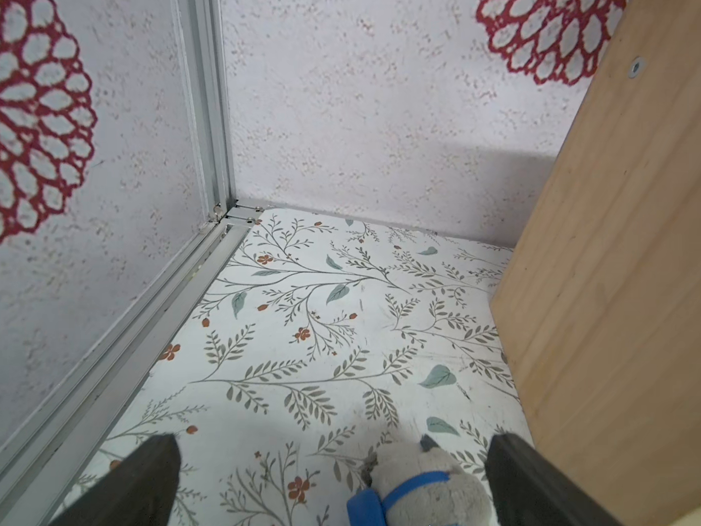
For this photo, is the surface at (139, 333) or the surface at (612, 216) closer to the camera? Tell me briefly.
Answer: The surface at (612, 216) is the nearer one.
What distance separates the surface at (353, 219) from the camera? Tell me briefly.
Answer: About 19.7 inches.
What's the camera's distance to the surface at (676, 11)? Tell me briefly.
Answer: It's roughly 7.3 inches from the lens.
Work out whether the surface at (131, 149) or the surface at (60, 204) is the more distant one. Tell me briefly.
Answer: The surface at (131, 149) is the farther one.
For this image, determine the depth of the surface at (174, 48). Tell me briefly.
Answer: Close to 13.6 inches.
